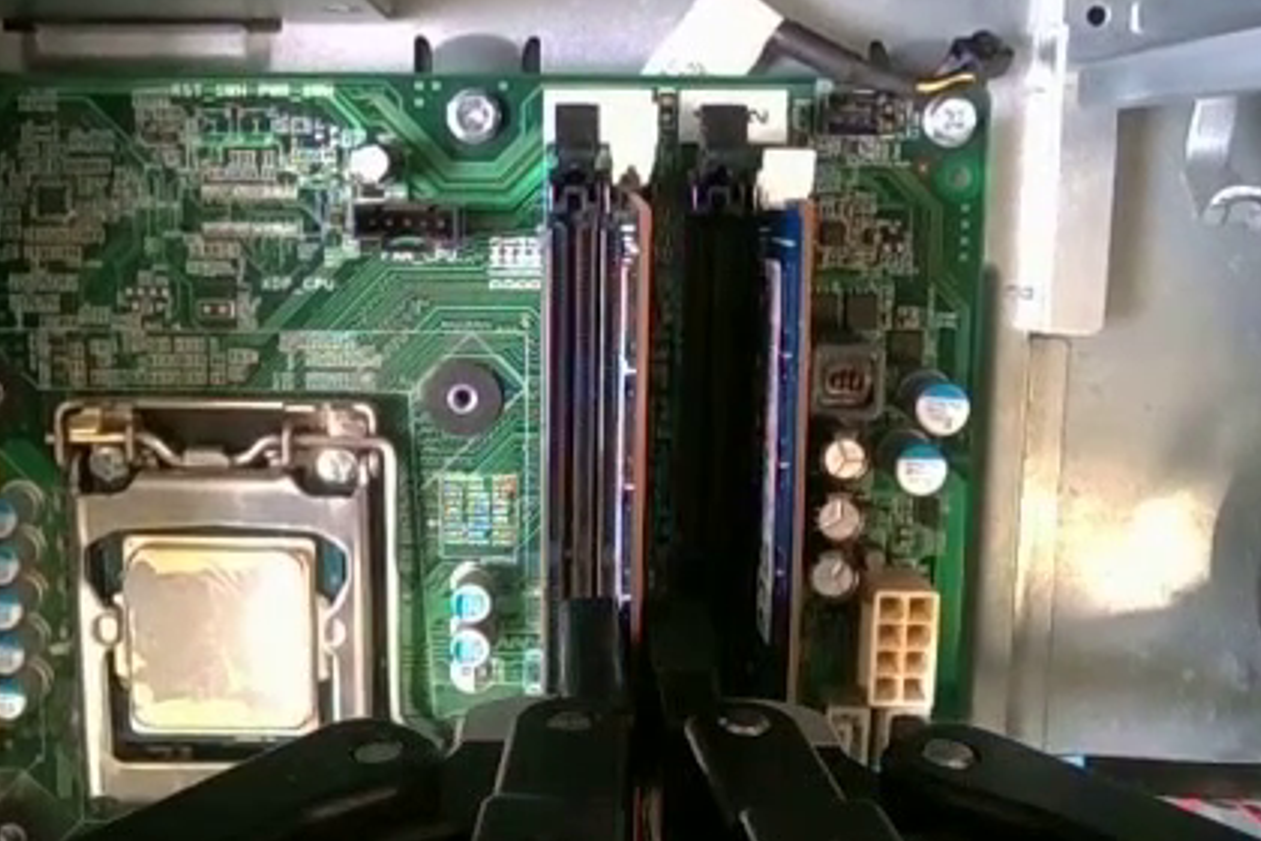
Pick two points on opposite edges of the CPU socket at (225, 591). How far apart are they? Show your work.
Physical size ≈ 5.0 cm
Opposite edges: (80, 605), (397, 575)
Apparent size = √((397 - 80)² + (605 - 575)²) = 318 px
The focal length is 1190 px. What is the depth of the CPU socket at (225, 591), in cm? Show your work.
Depth = focal length × physical size / apparent size = 1190 × 5.0 / 318 = 18.7 cm
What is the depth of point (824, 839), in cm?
9.3
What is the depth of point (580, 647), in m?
0.147
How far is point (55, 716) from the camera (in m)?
0.192
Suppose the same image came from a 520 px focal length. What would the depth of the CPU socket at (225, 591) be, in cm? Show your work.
Depth = focal length × physical size / apparent size = 520 × 5.0 / 318 = 8.2 cm
